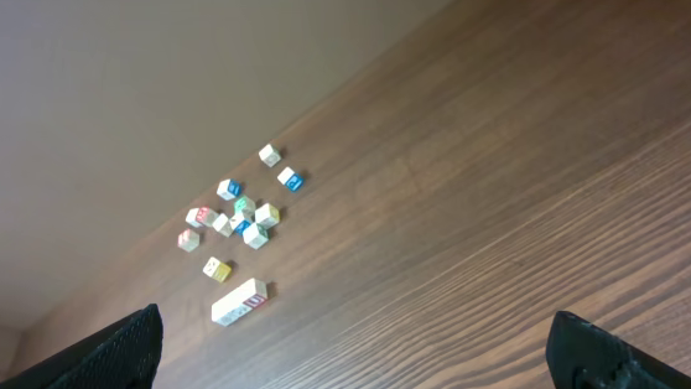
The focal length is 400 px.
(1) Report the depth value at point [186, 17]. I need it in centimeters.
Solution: About 70.1 centimeters
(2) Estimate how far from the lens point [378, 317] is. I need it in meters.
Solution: About 0.518 meters
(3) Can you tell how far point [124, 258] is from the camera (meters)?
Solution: About 0.996 meters
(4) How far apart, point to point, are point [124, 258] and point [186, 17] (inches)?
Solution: About 24.0 inches
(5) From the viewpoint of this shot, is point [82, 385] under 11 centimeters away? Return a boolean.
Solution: True
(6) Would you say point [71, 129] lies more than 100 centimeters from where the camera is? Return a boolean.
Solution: False
